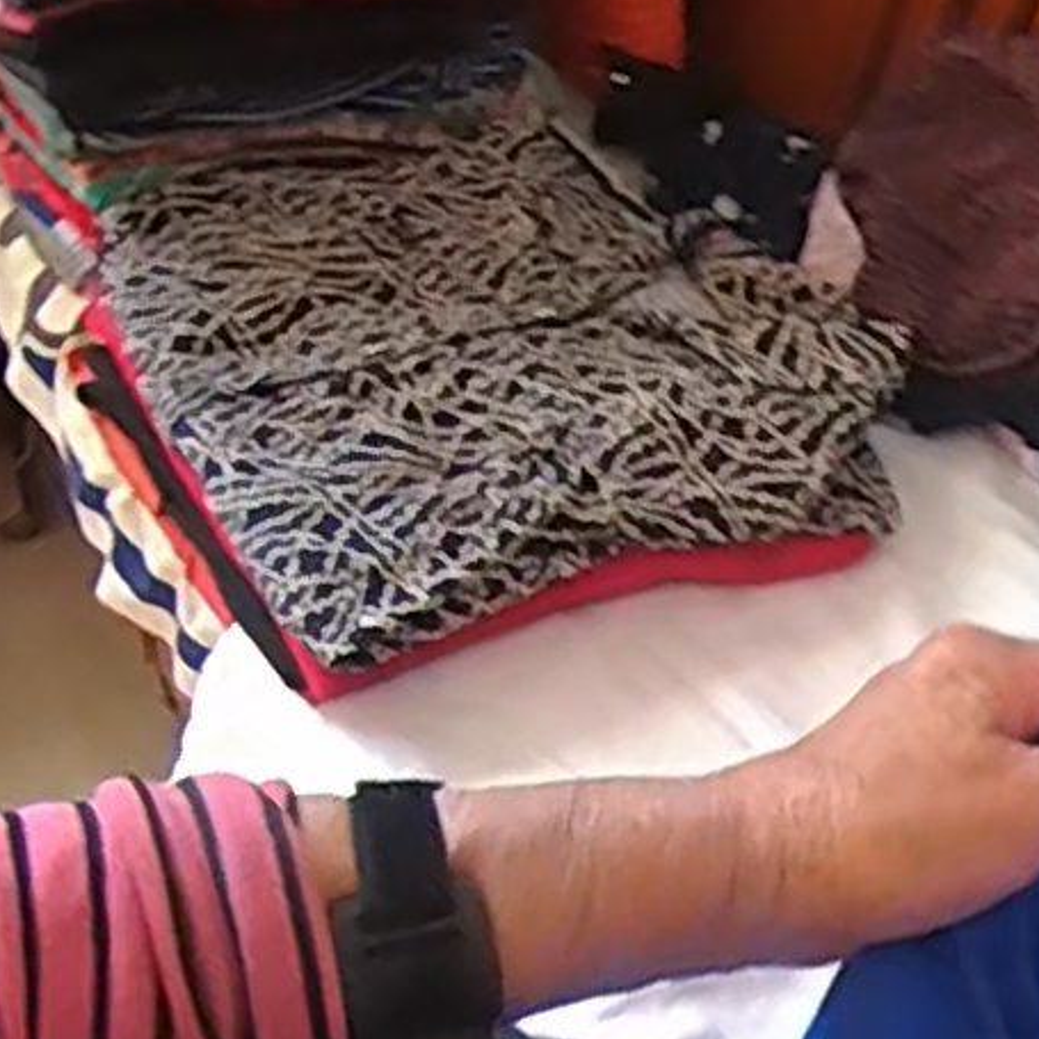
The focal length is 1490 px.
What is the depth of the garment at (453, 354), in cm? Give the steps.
Endpoints: (124, 354), (903, 354)
Actual size ≈ 39.3 cm
Apparent size = 903 - 124 = 779 px
Distance = focal length · actual size / apparent size = 1490 · 39.3 / 779 = 75.2 cm
